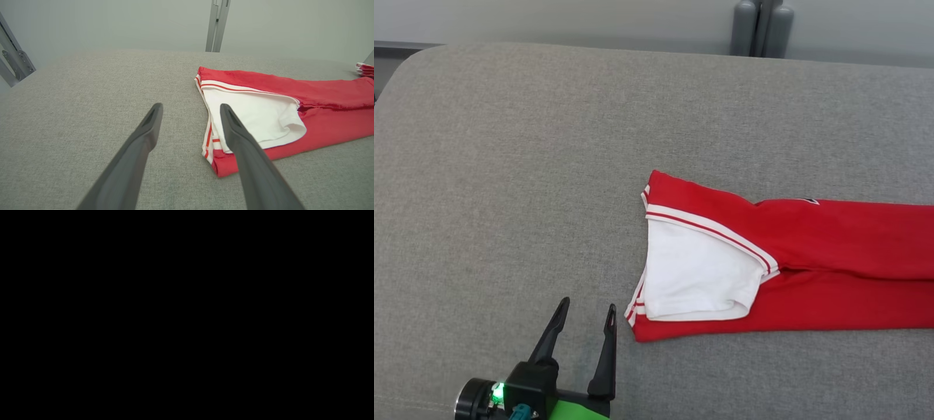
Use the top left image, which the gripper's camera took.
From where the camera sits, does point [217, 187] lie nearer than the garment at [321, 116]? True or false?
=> True.
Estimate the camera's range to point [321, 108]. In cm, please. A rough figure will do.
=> The camera is 24 cm from point [321, 108].
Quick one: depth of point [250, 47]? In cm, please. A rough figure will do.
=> It's roughly 76 cm from the lens.
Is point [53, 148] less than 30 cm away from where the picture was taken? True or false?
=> True.
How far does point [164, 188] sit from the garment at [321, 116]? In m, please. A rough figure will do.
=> Looks like 0.27 m.
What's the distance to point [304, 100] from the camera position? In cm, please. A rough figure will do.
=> 24 cm.
